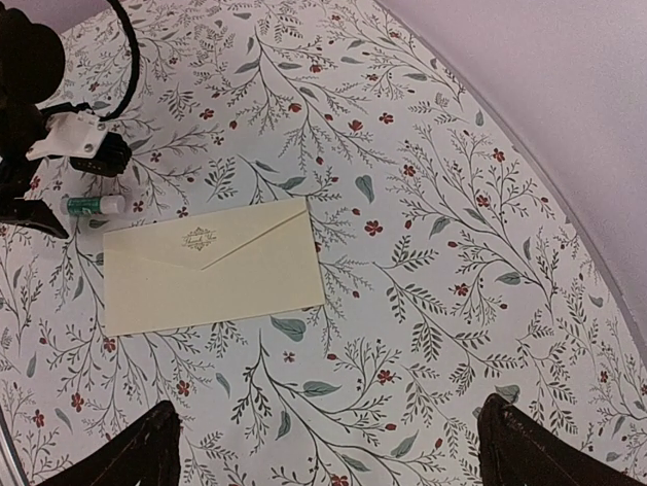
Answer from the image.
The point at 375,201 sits 13.9 in from the camera.
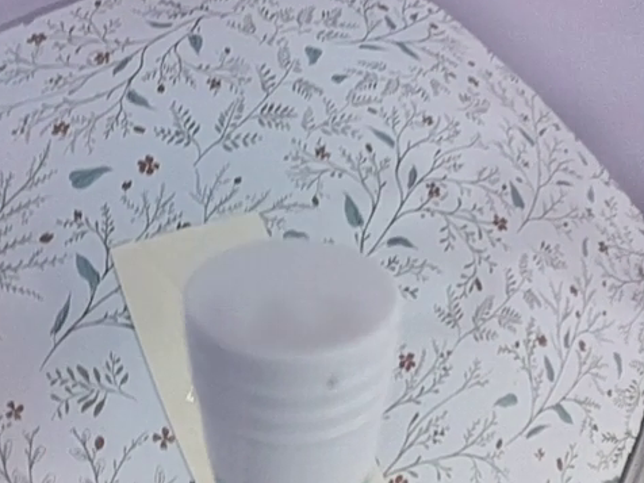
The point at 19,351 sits 9.1 in from the camera.
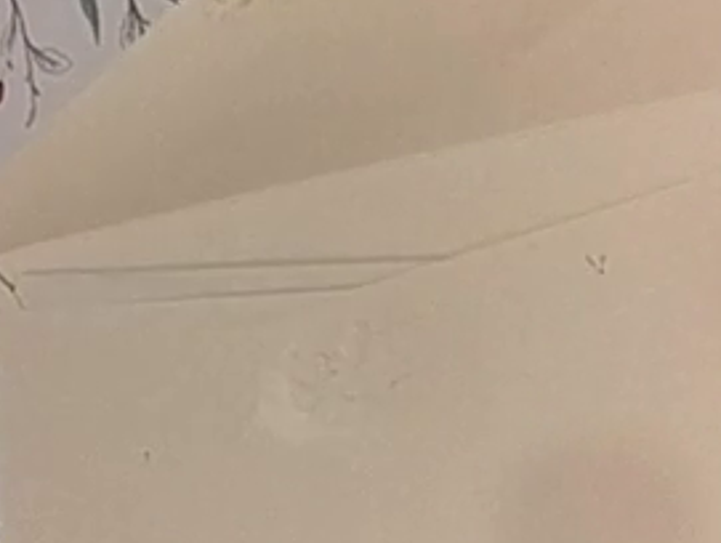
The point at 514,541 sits 7.3 in from the camera.
